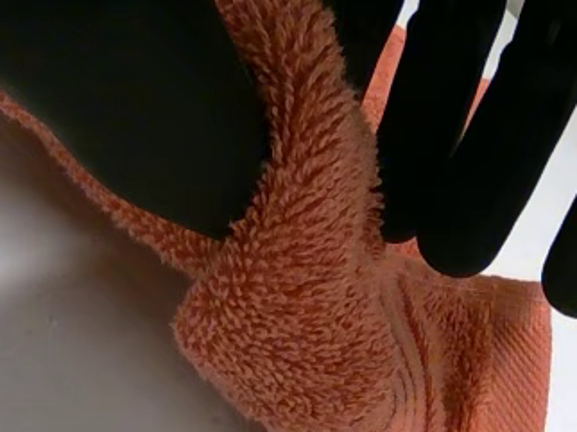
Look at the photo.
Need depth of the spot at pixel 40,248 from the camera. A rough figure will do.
About 17 centimetres.
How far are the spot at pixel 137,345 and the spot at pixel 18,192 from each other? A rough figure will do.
About 5 centimetres.
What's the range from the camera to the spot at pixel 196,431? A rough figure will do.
About 16 centimetres.
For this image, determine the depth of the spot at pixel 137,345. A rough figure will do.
About 17 centimetres.
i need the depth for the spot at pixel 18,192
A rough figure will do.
About 18 centimetres.
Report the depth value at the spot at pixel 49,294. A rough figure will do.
About 16 centimetres.
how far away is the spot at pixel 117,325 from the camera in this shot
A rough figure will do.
About 17 centimetres.
